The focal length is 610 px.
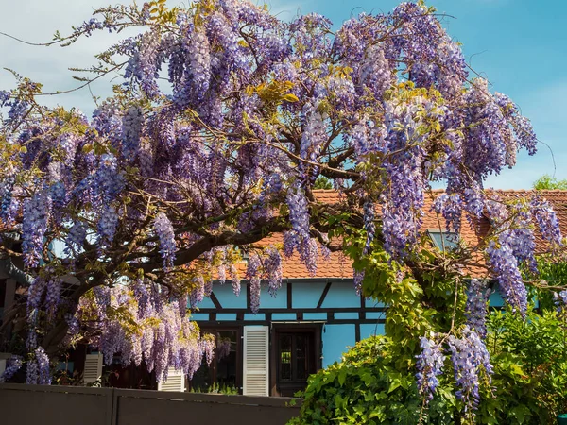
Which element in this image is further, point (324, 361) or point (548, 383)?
point (324, 361)

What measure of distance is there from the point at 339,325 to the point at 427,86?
7.45 m

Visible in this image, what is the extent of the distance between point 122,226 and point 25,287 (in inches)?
111

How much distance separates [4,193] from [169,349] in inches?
241

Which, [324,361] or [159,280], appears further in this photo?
[324,361]

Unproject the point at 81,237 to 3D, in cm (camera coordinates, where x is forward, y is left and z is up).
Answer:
(567, 188, -23)

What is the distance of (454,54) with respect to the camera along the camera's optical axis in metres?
4.96

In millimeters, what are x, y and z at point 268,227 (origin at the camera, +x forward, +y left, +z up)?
(5504, 132, -132)

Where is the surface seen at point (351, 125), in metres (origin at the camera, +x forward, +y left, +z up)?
(5.05, -0.56, 0.73)

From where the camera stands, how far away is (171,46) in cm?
496

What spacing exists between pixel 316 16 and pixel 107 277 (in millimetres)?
3540

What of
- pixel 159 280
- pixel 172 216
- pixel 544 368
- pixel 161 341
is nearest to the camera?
pixel 544 368

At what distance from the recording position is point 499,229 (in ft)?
14.4

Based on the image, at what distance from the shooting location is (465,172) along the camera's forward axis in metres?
4.71

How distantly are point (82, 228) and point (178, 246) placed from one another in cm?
162

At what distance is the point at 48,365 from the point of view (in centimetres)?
752

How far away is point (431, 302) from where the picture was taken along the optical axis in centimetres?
472

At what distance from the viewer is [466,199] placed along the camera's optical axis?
4652mm

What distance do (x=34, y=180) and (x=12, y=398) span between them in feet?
9.45

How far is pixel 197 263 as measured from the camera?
8.84 metres

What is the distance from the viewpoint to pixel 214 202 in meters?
6.36

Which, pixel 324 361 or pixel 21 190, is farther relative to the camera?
pixel 324 361

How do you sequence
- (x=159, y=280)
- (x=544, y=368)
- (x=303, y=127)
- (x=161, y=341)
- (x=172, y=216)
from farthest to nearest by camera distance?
(x=161, y=341)
(x=159, y=280)
(x=172, y=216)
(x=303, y=127)
(x=544, y=368)
